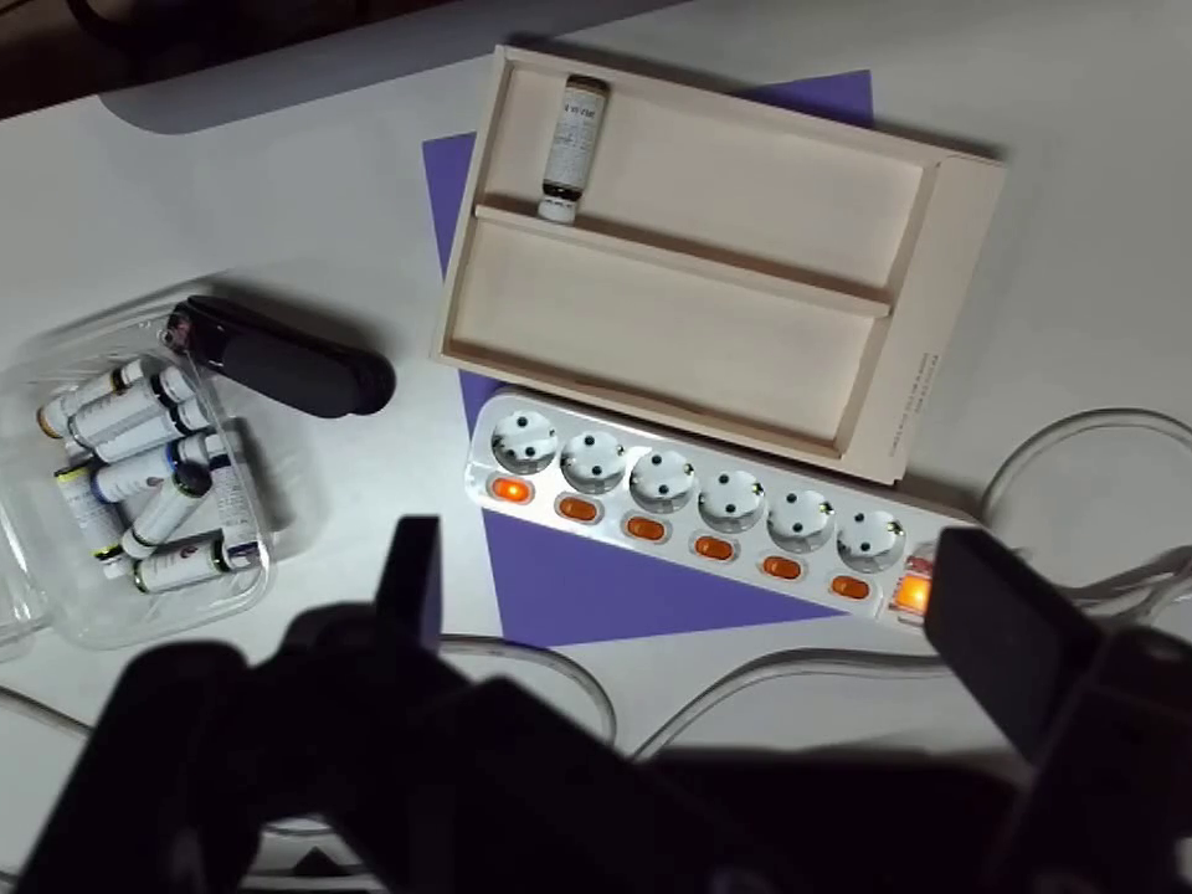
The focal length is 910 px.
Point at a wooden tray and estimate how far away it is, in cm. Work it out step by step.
Location: (733, 312)
Edge pixels: (463, 203), (951, 325)
Apparent size = √((951 − 463)² + (325 − 203)²) = 503 px
Real size ≈ 28.5 cm
Depth = focal length × real size / apparent size = 910 × 28.5 / 503 = 51.6 cm
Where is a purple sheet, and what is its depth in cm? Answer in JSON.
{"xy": [584, 591], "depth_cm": 59.7}
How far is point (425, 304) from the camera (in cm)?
56.2
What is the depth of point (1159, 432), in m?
0.545
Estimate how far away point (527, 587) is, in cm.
59.9
